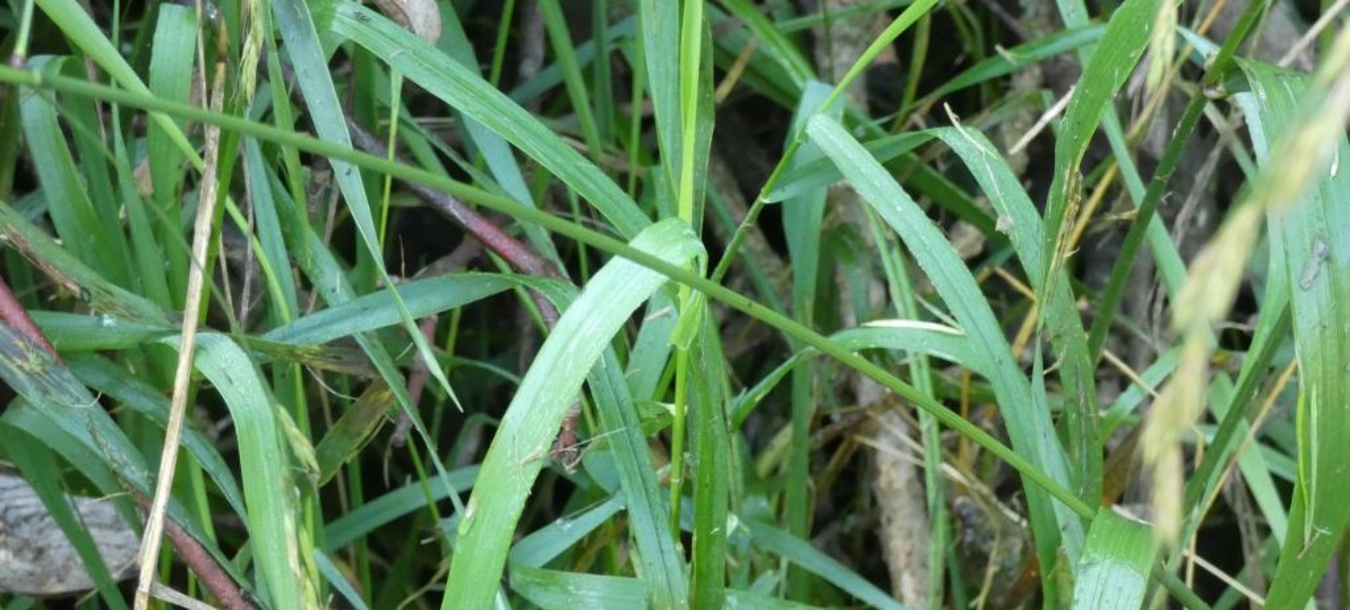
Which one is farther, camera-wise: the green grass blade at column 973, row 323 or the brown stick at column 473, row 224?
brown stick
I'd like to know the distance between the brown stick at column 473, row 224 and the green grass blade at column 973, row 323. Report lengths in mm. Number only.
152
Estimate the camera's range to pixel column 32, row 349. Report lengths in mm. Number only.
494
please estimate depth for pixel column 541, row 401
Report lengths in mm. Number only.
445
Could you tell me how far apart pixel column 32, row 349 and pixel column 541, row 401 really are? Report lengths in mm. Number only.
133
In this picture, how far from the camera is pixel column 24, row 351? Report lengths in mm. Number only.
493
